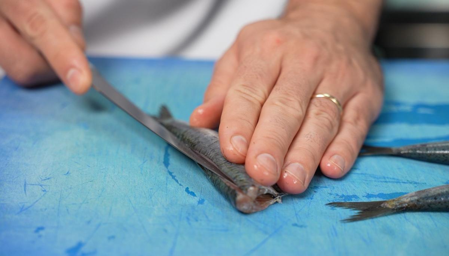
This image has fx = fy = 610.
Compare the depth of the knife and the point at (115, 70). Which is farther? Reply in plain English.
The point at (115, 70) is farther.

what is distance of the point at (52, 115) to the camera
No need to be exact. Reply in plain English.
That's 43 cm.

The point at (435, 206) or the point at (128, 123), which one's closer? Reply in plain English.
The point at (435, 206) is the nearer one.

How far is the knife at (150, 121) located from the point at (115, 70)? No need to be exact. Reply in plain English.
Roughly 14 cm.

